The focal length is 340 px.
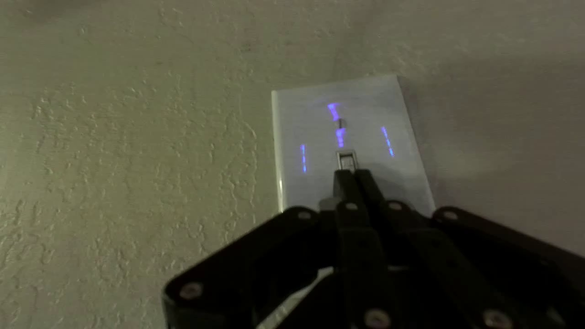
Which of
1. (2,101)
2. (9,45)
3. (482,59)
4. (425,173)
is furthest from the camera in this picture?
(9,45)

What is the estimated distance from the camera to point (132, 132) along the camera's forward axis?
22.0cm

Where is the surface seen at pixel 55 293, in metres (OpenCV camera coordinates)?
(-0.128, 0.069, 0.180)

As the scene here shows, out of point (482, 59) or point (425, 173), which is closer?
point (425, 173)

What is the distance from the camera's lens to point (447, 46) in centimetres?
21.8

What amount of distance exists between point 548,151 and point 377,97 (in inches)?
3.77

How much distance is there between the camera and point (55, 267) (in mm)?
186

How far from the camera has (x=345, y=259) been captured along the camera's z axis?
0.091m

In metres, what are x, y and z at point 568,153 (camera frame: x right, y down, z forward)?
(0.146, -0.006, 0.179)

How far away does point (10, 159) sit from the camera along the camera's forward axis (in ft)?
0.731

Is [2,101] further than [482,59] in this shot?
Yes

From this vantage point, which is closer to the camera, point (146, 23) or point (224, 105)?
point (224, 105)

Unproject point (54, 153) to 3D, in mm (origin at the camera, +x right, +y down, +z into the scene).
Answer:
(-158, -8, 221)

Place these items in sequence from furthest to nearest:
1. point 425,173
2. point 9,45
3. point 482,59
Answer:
point 9,45
point 482,59
point 425,173

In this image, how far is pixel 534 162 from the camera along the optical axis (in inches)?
7.03

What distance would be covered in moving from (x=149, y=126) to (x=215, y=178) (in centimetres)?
6.3

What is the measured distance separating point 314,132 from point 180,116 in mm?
89

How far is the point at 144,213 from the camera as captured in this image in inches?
7.62

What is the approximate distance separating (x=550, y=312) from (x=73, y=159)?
25.0 centimetres

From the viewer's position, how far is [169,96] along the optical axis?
0.229 metres

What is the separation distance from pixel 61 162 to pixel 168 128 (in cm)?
7.3

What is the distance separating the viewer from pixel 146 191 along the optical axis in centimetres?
20.0

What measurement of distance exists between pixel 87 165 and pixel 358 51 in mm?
191
